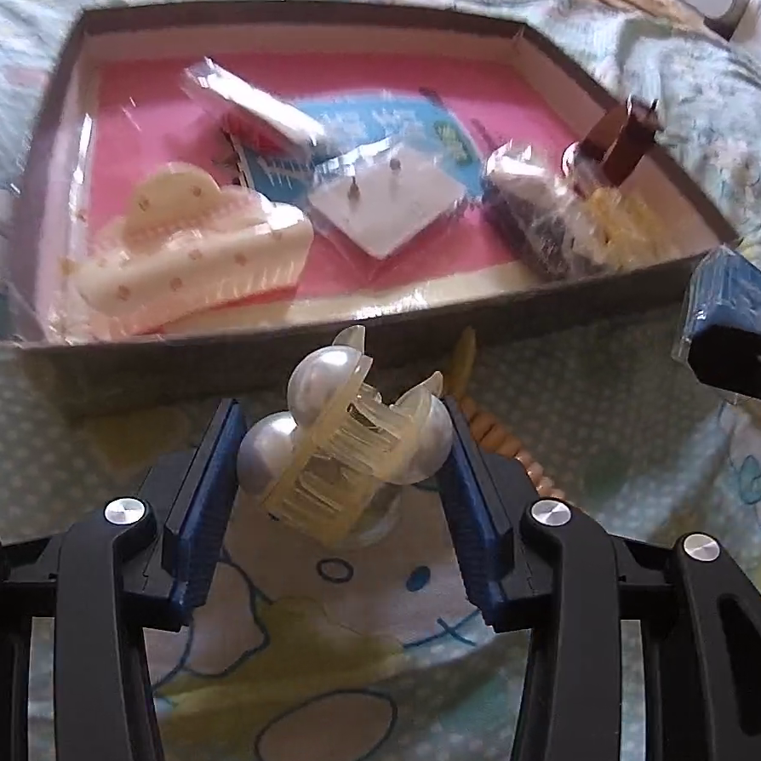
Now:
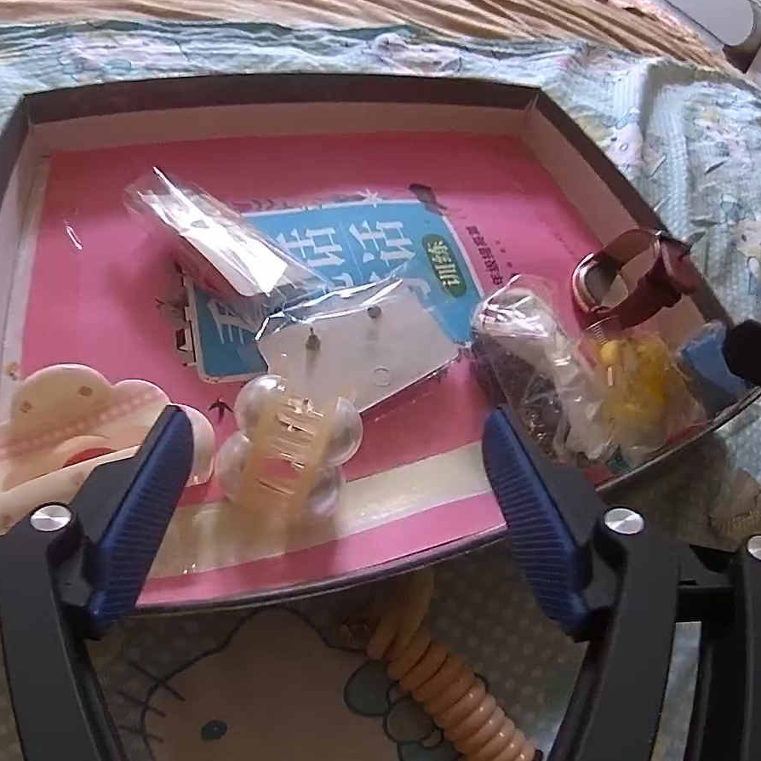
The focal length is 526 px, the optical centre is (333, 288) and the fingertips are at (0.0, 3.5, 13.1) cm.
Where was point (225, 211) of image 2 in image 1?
[268, 94]
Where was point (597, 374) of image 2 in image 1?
[591, 205]
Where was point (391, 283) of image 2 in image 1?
[407, 139]
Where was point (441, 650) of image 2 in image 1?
[485, 421]
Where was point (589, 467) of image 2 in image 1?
[594, 272]
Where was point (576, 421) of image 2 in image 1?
[579, 233]
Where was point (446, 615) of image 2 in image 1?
[493, 391]
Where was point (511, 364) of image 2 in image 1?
[518, 200]
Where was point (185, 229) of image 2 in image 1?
[240, 100]
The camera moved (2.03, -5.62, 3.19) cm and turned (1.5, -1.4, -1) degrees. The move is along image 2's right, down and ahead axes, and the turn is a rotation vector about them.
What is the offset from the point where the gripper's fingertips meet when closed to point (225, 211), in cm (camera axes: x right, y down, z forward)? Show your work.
In image 1: (268, 94)
Lens distortion: too large to triangulate
Depth by eye ≈ 21.3 cm
Right of the camera ≈ -4.5 cm
Down from the camera ≈ -3.2 cm
Offset = (right, down, depth) - fingertips = (-4.5, -3.2, 21.3) - (0.0, 3.5, 13.1) = (-4.5, -6.7, 8.2) cm
If I closed now, would that point be between the fingertips? no
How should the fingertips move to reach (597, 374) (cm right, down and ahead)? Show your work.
In image 1: (591, 205)
Lens distortion: too large to triangulate
Depth by eye ≈ 16.3 cm
Right of the camera ≈ 9.1 cm
Down from the camera ≈ 3.0 cm
Offset = (right, down, depth) - fingertips = (9.1, 3.0, 16.3) - (0.0, 3.5, 13.1) = (9.1, -0.5, 3.2) cm
If I closed now, would that point be between the fingertips? no
